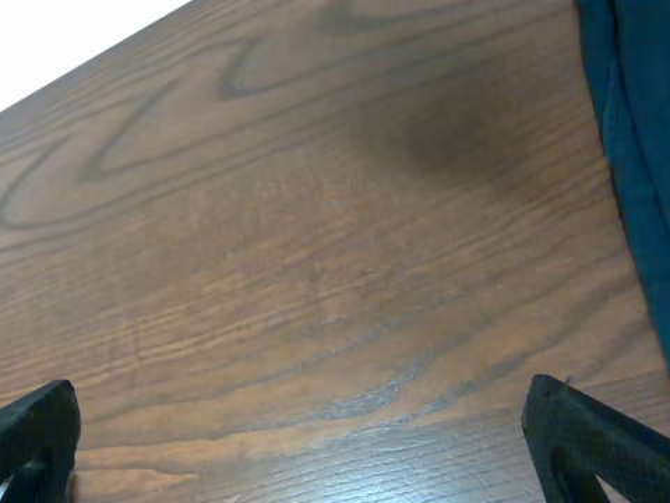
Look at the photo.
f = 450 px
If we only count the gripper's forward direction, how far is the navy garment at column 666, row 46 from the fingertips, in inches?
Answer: 7.3 inches ahead.
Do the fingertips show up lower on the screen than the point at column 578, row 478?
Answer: No.
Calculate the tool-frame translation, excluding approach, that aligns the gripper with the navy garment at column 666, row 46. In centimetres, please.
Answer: Go 19.0 centimetres right and 7.0 centimetres up.
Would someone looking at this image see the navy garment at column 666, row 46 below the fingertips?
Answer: No.
